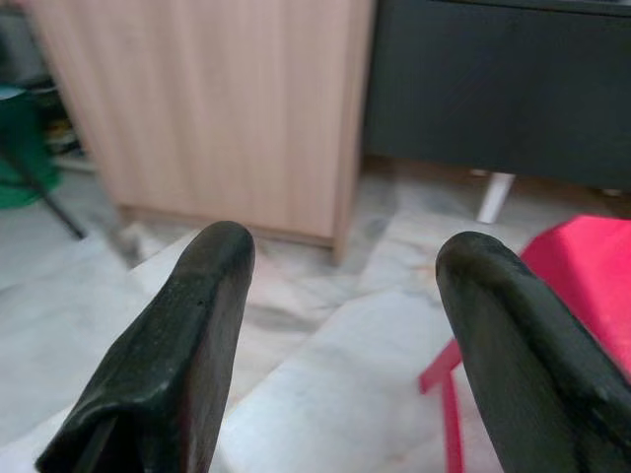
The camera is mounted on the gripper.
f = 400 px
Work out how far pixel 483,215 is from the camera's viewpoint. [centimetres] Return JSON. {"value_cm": 109.2}
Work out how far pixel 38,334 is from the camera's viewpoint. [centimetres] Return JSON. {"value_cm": 79.6}
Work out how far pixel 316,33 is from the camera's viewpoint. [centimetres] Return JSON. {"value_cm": 61.8}
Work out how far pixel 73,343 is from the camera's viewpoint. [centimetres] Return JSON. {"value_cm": 78.6}
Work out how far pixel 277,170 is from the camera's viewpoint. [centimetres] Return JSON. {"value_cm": 80.6}
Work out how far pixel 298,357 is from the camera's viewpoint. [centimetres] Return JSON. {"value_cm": 77.9}
